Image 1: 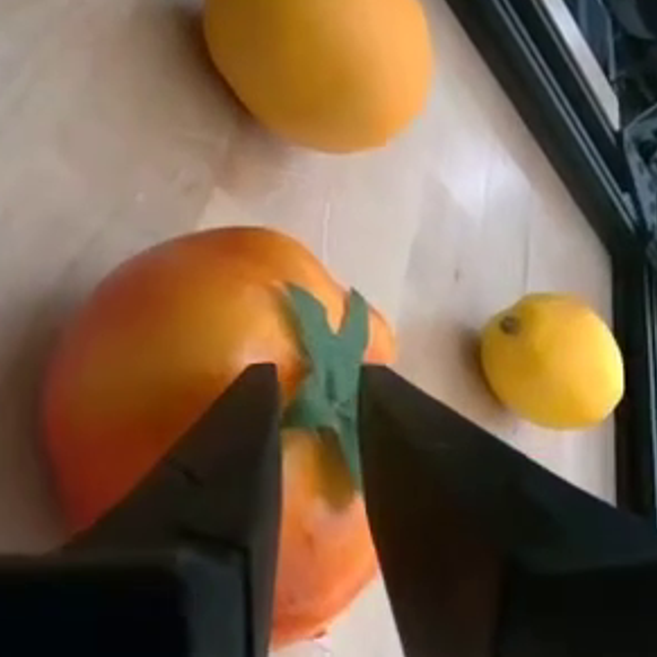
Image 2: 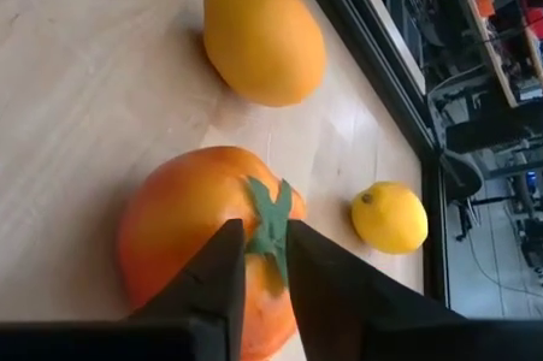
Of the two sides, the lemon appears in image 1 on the right.
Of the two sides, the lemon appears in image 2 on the right.
